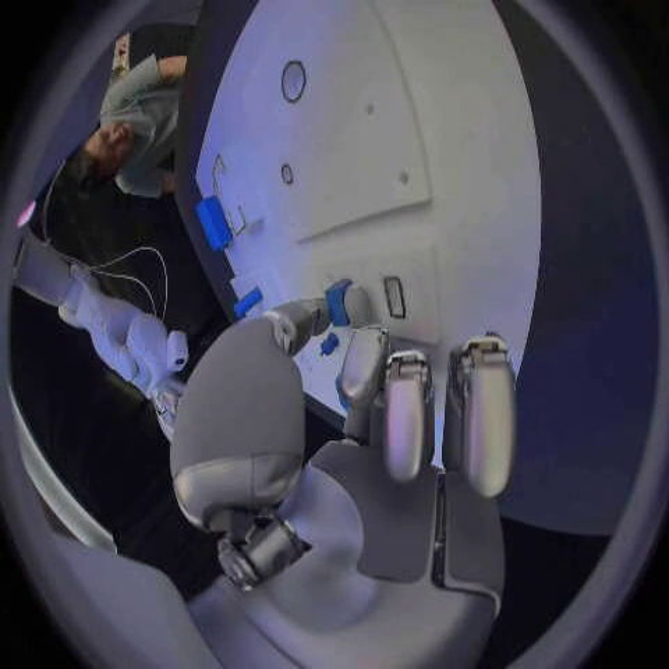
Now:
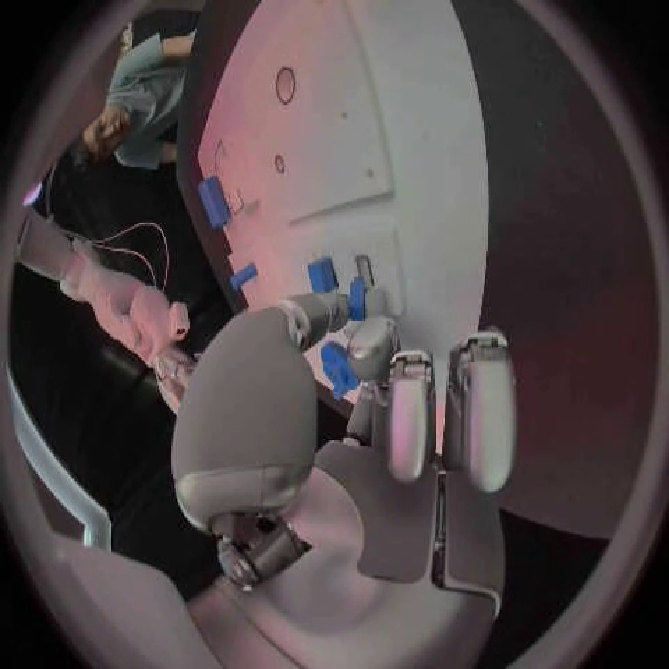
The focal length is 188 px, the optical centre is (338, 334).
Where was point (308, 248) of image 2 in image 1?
[323, 270]
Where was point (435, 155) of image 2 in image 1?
[481, 156]
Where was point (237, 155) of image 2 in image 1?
[238, 169]
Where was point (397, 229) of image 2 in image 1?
[435, 244]
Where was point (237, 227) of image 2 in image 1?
[239, 249]
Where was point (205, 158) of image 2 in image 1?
[203, 175]
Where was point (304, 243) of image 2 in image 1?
[317, 264]
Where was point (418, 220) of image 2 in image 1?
[461, 234]
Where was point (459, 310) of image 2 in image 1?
[503, 334]
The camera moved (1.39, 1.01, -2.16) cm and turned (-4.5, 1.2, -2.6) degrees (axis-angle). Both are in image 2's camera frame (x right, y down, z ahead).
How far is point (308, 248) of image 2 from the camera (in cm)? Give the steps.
Same point in image 1: (323, 270)
Lens distortion: too large to triangulate
Depth ≈ 16.3 cm
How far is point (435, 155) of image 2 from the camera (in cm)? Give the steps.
Same point in image 1: (481, 156)
Lens distortion: too large to triangulate
Depth ≈ 7.0 cm
